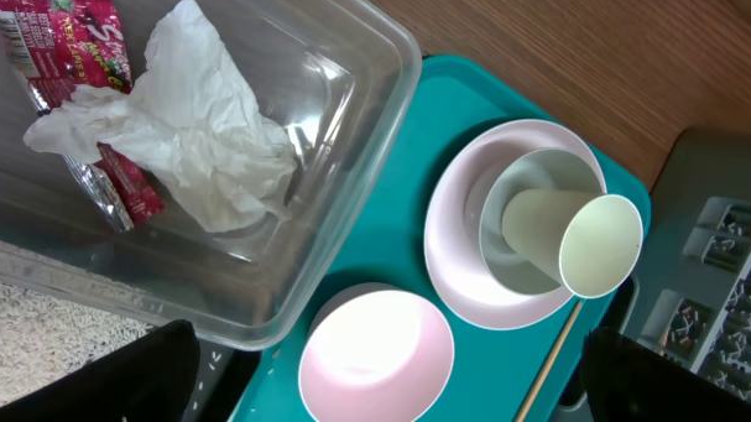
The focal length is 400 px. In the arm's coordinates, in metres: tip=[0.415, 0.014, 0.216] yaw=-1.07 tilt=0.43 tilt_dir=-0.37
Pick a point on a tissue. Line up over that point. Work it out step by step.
Tissue: pixel (188, 126)
Where the gripper would land: (293, 194)
Error right in the image ≈ -0.063 m
Error up in the image ≈ 0.049 m
Image right, in the arm's axes = (cos(yaw), sin(yaw)) = (cos(-1.07), sin(-1.07)) = (0.480, -0.877)
Image up, in the arm's axes = (-sin(yaw), cos(yaw)) = (0.877, 0.480)
Move = error right · image right + error up · image up = -0.063 · (0.480, -0.877) + 0.049 · (0.877, 0.480) = (0.013, 0.079) m
Goal = tip + move = (0.415, 0.014) + (0.013, 0.079) = (0.428, 0.093) m
Distance to move = √(0.013² + 0.079²) = 0.080 m
Lined up before the move (within 0.02 m)? 0.080 ≥ 0.02, so no
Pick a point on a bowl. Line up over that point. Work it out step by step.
Bowl: pixel (379, 352)
Where the gripper would land: (293, 194)
Error right in the image ≈ 0.065 m
Error up in the image ≈ -0.136 m
Image right, in the arm's axes = (cos(yaw), sin(yaw)) = (cos(-1.07), sin(-1.07)) = (0.480, -0.877)
Image up, in the arm's axes = (-sin(yaw), cos(yaw)) = (0.877, 0.480)
Move = error right · image right + error up · image up = 0.065 · (0.480, -0.877) + (-0.136) · (0.877, 0.480) = (-0.088, -0.122) m
Goal = tip + move = (0.415, 0.014) + (-0.088, -0.122) = (0.327, -0.108) m
Distance to move = √((-0.088)² + (-0.122)²) = 0.150 m
Lined up before the move (within 0.02 m)? 0.150 ≥ 0.02, so no
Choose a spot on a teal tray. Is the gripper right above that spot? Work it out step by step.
Teal tray: pixel (463, 100)
Where the gripper would land: (293, 194)
Error right in the image ≈ 0.140 m
Error up in the image ≈ 0.071 m
Image right, in the arm's axes = (cos(yaw), sin(yaw)) = (cos(-1.07), sin(-1.07)) = (0.480, -0.877)
Image up, in the arm's axes = (-sin(yaw), cos(yaw)) = (0.877, 0.480)
Move = error right · image right + error up · image up = 0.140 · (0.480, -0.877) + 0.071 · (0.877, 0.480) = (0.129, -0.089) m
Goal = tip + move = (0.415, 0.014) + (0.129, -0.089) = (0.544, -0.075) m
Distance to move = √(0.129² + (-0.089)²) = 0.157 m
Lined up (within 0.02 m)? 0.157 ≥ 0.02, so no
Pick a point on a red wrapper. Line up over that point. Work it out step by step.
Red wrapper: pixel (60, 30)
Where the gripper would land: (293, 194)
Error right in the image ≈ -0.122 m
Error up in the image ≈ 0.101 m
Image right, in the arm's axes = (cos(yaw), sin(yaw)) = (cos(-1.07), sin(-1.07)) = (0.480, -0.877)
Image up, in the arm's axes = (-sin(yaw), cos(yaw)) = (0.877, 0.480)
Move = error right · image right + error up · image up = -0.122 · (0.480, -0.877) + 0.101 · (0.877, 0.480) = (0.030, 0.155) m
Goal = tip + move = (0.415, 0.014) + (0.030, 0.155) = (0.445, 0.169) m
Distance to move = √(0.030² + 0.155²) = 0.158 m
Lined up before the move (within 0.02 m)? 0.158 ≥ 0.02, so no
